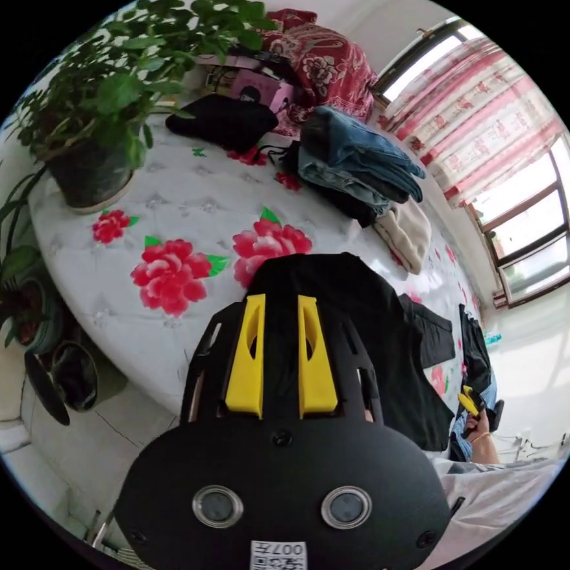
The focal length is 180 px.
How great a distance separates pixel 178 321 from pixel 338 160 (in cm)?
42.5

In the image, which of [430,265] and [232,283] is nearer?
[232,283]

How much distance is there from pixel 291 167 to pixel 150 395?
1.938 ft

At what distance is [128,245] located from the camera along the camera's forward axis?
233 mm

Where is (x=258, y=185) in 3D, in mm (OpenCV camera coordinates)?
(-63, -240, 405)

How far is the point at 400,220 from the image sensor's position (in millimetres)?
557

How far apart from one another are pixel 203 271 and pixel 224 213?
0.130 metres

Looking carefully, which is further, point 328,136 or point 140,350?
point 328,136

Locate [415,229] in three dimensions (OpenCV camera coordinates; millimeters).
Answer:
(490, -217, 570)

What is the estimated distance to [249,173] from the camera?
1.342 ft

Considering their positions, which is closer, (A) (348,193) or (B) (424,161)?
(A) (348,193)

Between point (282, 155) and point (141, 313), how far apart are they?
1.856ft

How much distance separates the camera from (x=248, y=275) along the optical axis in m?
0.313

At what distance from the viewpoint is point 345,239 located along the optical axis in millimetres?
478

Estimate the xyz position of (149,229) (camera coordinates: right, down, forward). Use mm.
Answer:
(-235, -100, 260)

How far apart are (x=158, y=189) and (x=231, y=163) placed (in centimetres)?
19.6

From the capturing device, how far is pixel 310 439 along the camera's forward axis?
43 millimetres

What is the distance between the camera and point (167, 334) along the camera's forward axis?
0.218m

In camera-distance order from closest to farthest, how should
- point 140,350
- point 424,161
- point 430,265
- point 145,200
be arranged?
point 140,350 → point 145,200 → point 430,265 → point 424,161

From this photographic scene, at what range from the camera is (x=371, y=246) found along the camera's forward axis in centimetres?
53.5

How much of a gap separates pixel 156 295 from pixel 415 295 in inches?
29.90

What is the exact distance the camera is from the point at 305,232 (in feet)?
1.352

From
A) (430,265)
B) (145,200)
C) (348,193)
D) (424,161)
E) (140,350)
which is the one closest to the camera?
(140,350)
